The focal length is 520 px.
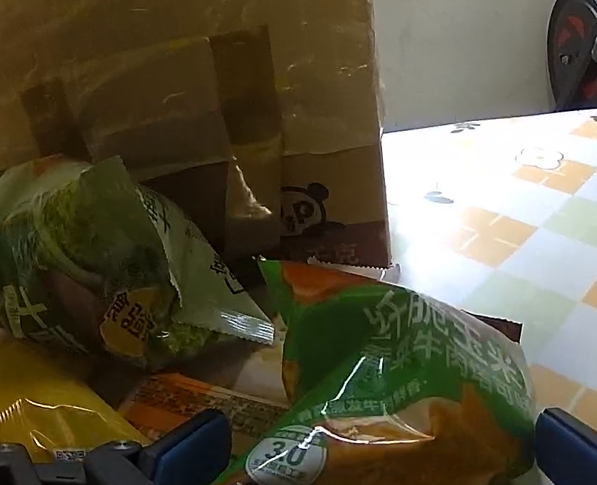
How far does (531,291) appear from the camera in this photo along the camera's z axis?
28.4 cm

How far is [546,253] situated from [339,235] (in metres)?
0.132

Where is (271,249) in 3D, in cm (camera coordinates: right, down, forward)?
(-1.6, 0.4, 31.2)

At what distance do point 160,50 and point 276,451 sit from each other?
21.4 cm

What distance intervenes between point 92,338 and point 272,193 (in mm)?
126

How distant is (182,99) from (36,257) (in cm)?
11.3

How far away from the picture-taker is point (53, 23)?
245 millimetres

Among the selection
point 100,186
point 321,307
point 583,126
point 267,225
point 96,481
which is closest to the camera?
point 96,481

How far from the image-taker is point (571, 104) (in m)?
1.369

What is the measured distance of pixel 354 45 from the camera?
0.861ft

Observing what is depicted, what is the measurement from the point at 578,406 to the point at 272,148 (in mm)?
203

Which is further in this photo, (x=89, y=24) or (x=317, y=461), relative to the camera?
(x=89, y=24)

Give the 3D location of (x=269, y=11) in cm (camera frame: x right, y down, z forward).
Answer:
(-1.7, -11.5, 24.8)

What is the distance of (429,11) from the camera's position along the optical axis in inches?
61.27

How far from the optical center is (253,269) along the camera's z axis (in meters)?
0.309

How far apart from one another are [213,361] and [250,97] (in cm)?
13.6

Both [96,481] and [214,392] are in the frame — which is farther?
[214,392]

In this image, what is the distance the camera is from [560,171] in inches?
15.47

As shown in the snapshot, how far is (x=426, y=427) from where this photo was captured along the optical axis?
114 millimetres

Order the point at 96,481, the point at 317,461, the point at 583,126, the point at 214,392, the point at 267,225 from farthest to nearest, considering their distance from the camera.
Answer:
the point at 583,126, the point at 267,225, the point at 214,392, the point at 317,461, the point at 96,481

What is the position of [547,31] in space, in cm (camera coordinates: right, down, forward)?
(76.6, -69.6, 148.0)

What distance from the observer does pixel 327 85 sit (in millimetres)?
269

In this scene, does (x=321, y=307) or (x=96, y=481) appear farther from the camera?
(x=321, y=307)
